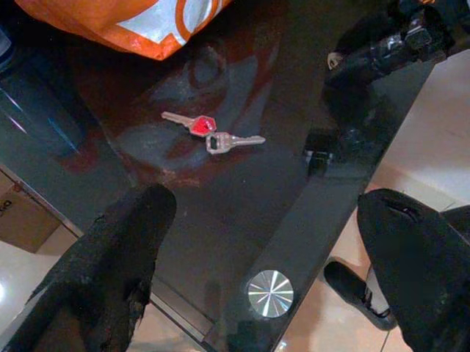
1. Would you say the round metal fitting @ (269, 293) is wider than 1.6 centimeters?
Yes.
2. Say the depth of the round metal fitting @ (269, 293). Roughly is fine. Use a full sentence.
The camera sees the round metal fitting @ (269, 293) at a depth of 19 centimeters.
